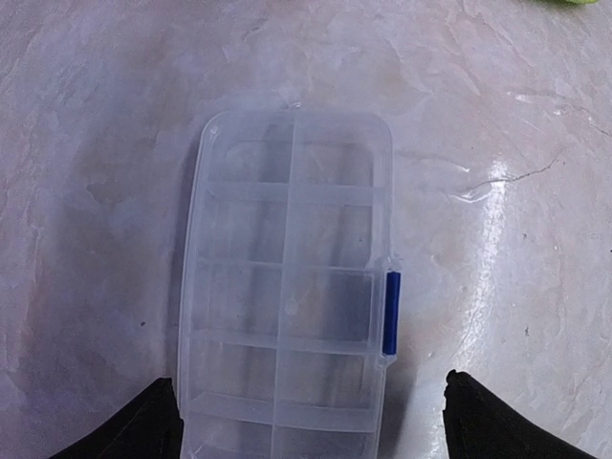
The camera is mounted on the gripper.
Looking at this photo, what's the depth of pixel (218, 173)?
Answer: ~13.0 cm
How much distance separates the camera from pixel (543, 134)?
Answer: ~13.0 cm
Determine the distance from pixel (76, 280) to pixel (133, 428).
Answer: ~8.7 cm
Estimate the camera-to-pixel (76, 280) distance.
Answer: ~12.3 cm
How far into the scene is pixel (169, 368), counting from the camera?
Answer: ~11.6 cm
